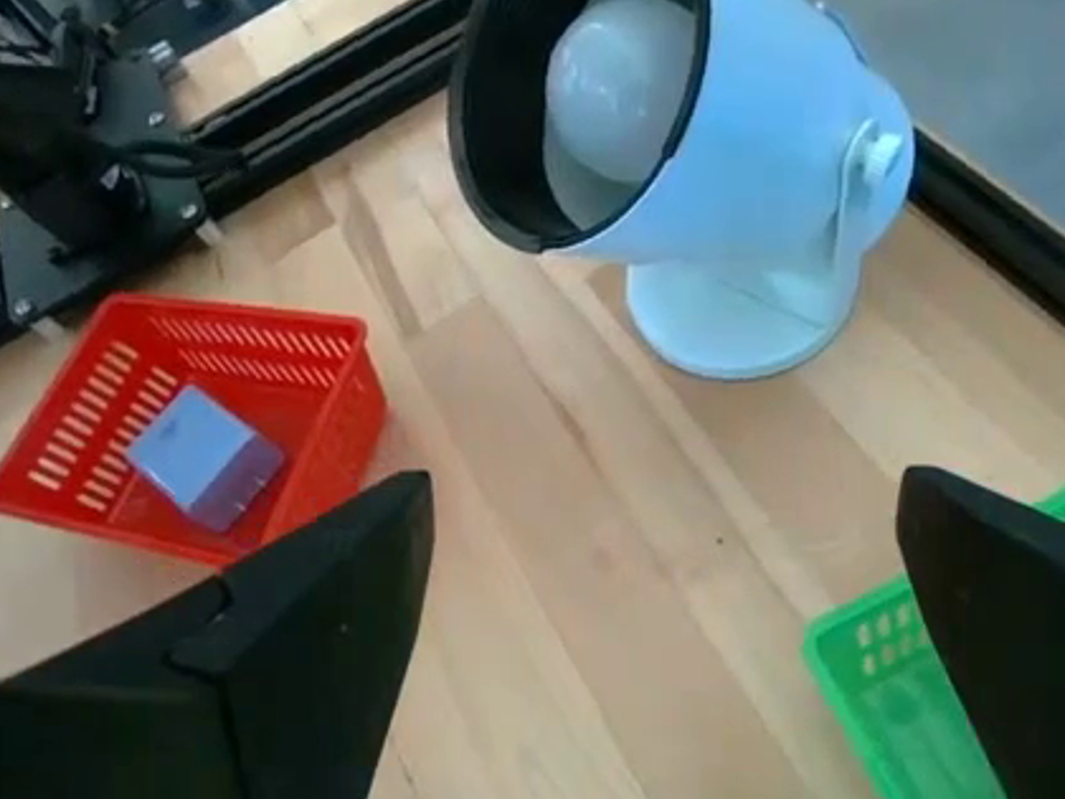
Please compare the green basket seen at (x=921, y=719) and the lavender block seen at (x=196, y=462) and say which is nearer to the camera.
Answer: The green basket
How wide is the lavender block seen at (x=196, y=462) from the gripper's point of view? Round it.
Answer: Approximately 6 cm
